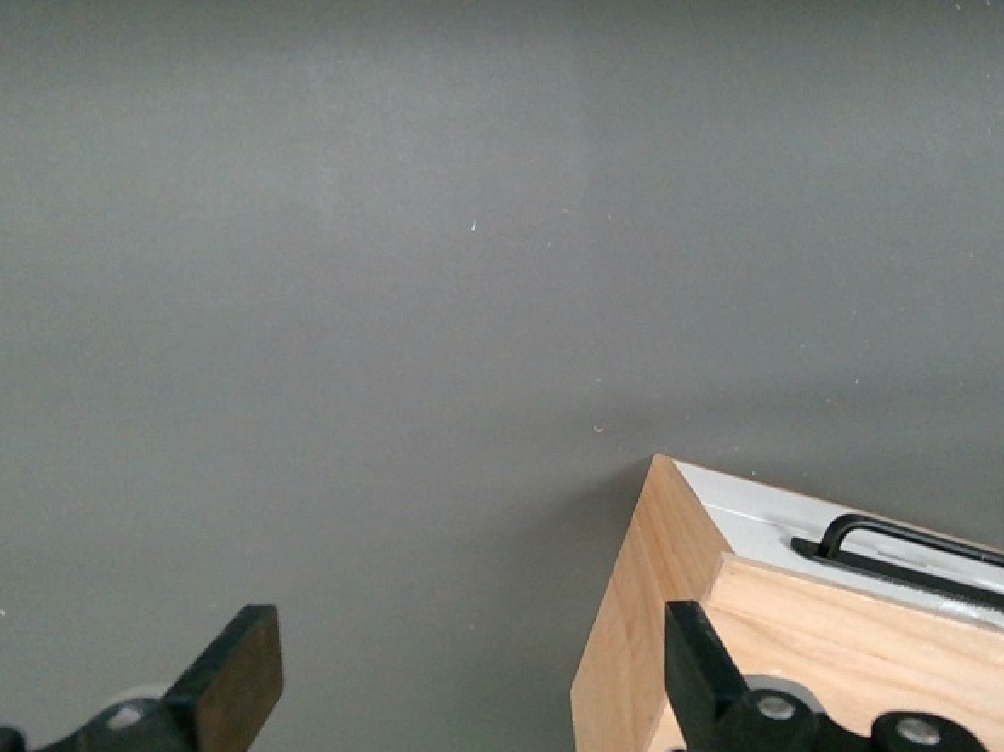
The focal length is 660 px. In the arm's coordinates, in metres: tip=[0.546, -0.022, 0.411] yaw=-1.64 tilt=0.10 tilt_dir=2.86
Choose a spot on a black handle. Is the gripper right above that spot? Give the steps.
Black handle: pixel (829, 543)
Going straight down, the gripper lands at: (514, 379)
Offset right in the image ≈ 0.211 m
Offset up in the image ≈ -0.089 m
Image right, in the arm's axes = (cos(yaw), sin(yaw)) = (cos(-1.64), sin(-1.64)) = (-0.069, -0.998)
Image up, in the arm's axes = (-sin(yaw), cos(yaw)) = (0.998, -0.069)
Move = offset right × image right + offset up × image up = 0.211 × (-0.069, -0.998) + (-0.089) × (0.998, -0.069) = (-0.103, -0.204) m
New position = tip + move = (0.546, -0.022) + (-0.103, -0.204) = (0.443, -0.226) m
Distance to move = √((-0.103)² + (-0.204)²) = 0.229 m
Lined up (within 0.02 m)? 0.229 ≥ 0.02, so no
